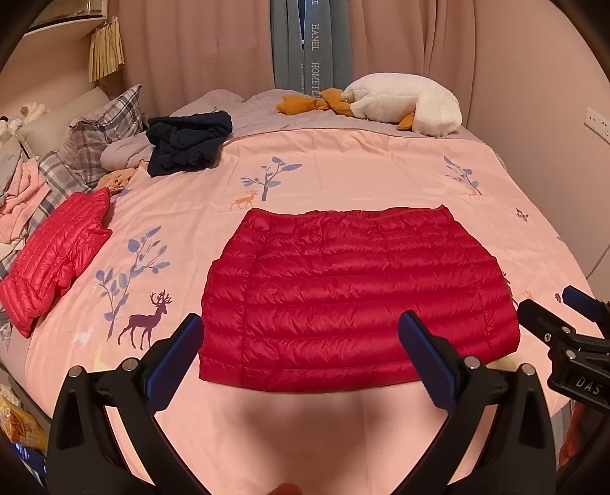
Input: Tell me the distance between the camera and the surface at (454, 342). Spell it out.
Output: twenty-one centimetres
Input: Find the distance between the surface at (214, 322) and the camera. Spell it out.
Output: twenty-five centimetres
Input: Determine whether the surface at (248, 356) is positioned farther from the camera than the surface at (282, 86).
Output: no
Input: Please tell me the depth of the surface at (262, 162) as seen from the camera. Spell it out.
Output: sixty-seven centimetres
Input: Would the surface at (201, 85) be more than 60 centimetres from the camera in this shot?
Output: yes
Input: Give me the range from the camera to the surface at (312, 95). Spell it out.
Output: one hundred twenty-three centimetres
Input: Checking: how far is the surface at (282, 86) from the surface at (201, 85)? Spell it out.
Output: fifty-one centimetres
